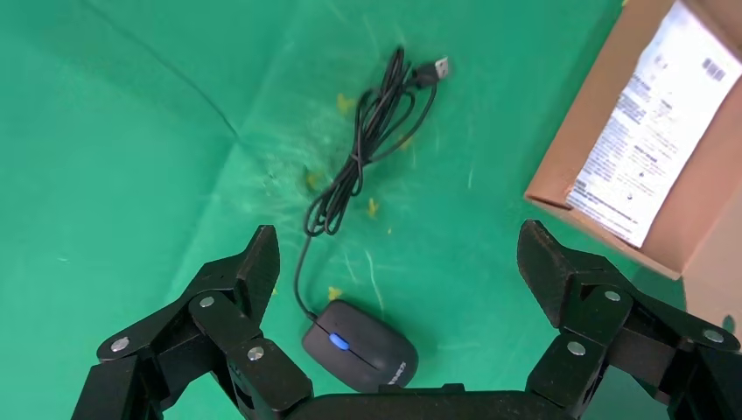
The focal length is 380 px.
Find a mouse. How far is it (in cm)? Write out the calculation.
Location: (351, 341)
Edges: (341, 380), (382, 322)
Span in the image = √((382 - 341)² + (380 - 322)²) = 71 px
Real span ≈ 5.2 cm
Depth = focal length · real span / span in the image = 380 · 5.2 / 71 = 27.8 cm
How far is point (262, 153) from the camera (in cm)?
23.6
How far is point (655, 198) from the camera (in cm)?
35.3
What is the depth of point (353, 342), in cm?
28.0
